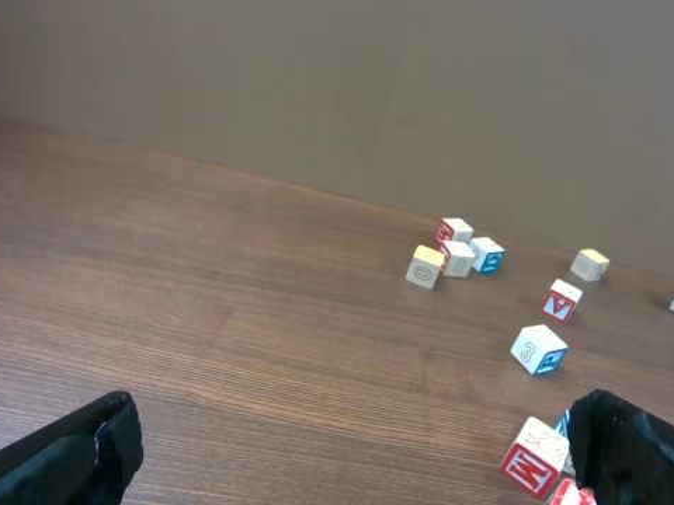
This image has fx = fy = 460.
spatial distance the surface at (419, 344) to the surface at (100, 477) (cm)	33
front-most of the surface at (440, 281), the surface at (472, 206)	surface at (440, 281)
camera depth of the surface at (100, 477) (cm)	8
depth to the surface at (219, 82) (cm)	57
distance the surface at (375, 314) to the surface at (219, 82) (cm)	35
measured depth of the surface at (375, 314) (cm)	41
